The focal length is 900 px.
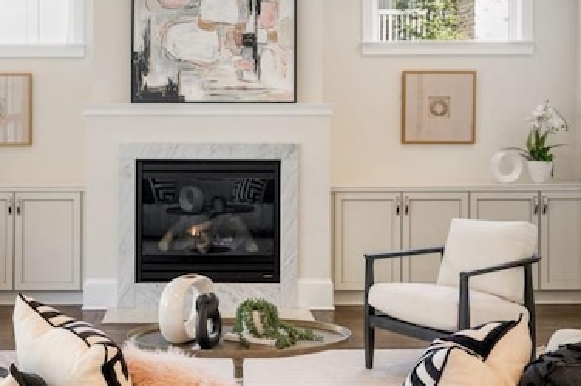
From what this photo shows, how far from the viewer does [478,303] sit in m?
4.40

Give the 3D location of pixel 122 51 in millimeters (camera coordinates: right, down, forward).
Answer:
(-1195, -1008, 6278)

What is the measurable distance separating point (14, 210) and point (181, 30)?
5.78 ft

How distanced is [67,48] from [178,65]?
1039mm

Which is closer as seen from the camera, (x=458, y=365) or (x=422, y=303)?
(x=458, y=365)

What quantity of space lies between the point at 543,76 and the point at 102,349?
5.75 meters

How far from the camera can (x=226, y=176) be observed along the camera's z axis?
6.34 meters

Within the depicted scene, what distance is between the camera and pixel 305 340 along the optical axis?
3.67m

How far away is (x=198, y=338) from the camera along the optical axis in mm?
3567

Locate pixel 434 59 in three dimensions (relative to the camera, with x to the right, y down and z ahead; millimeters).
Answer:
(1118, -1040, 7014)

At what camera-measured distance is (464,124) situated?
23.1ft

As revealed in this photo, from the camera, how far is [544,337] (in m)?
5.82

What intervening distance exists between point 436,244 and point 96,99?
269cm

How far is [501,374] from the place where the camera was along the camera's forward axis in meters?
2.14

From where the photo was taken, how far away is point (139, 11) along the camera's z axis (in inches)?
245

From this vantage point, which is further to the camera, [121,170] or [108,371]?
[121,170]

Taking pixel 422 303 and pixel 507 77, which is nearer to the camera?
pixel 422 303

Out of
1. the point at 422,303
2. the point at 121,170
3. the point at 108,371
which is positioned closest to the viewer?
the point at 108,371

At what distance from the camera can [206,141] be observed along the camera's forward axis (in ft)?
20.7

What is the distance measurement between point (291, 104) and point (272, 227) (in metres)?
0.89

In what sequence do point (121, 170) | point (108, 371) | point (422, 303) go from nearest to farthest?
point (108, 371)
point (422, 303)
point (121, 170)

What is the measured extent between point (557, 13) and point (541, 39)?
239mm

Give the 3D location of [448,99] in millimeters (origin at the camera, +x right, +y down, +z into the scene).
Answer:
(1224, -728, 7033)
